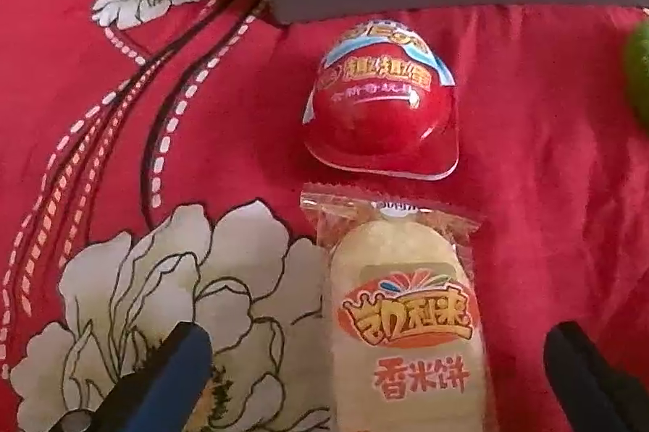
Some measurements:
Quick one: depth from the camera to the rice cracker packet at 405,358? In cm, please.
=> Somewhere near 10.2 centimeters.
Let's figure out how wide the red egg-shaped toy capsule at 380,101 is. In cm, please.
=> Probably around 4.8 centimeters.
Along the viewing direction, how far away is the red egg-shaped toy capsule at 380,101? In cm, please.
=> About 13.2 centimeters from the camera.
